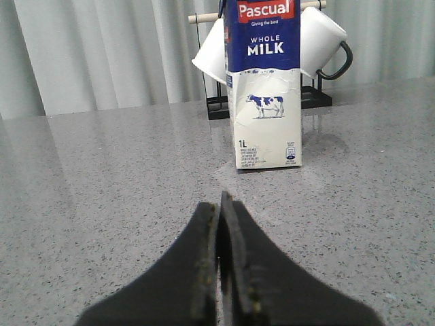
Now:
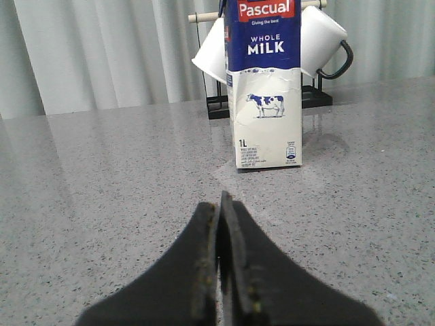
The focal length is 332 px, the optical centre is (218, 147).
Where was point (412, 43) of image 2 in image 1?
[412, 43]
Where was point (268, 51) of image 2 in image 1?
[267, 52]
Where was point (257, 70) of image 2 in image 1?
[257, 71]
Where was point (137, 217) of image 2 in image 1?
[137, 218]
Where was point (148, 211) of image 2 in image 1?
[148, 212]
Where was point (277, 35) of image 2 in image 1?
[277, 36]
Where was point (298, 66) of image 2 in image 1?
[298, 66]
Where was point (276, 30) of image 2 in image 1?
[276, 31]
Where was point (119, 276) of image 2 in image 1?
[119, 276]
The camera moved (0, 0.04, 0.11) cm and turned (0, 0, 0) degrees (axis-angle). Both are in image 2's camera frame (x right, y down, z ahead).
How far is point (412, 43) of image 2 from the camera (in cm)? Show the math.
Same point in image 1: (412, 43)
Lens distortion: small
Corrected for the turn = (412, 43) rotated by (0, 0, 0) degrees = (412, 43)
Shift in x = 412 - 412 = 0 px, too small to triangulate
Estimated depth ~ 75.8 cm
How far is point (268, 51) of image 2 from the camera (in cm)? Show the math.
Same point in image 1: (267, 52)
Lens distortion: small
Corrected for the turn = (267, 52) rotated by (0, 0, 0) degrees = (267, 52)
Shift in x = 267 - 268 = -1 px, too small to triangulate
Estimated depth ~ 33.1 cm
